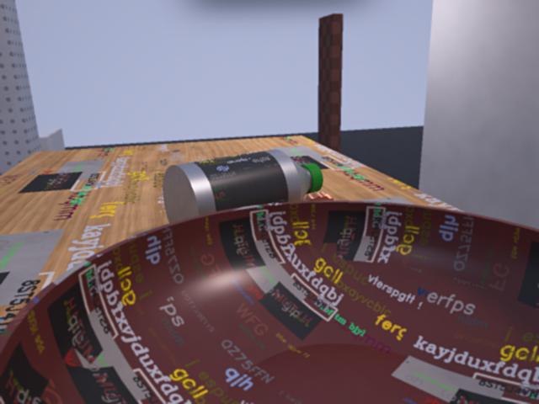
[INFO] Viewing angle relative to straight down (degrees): 73
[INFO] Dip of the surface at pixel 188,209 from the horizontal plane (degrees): 90
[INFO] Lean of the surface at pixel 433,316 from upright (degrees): 62
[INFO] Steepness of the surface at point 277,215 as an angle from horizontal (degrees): 87
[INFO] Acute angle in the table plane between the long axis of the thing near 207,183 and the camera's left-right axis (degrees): 36
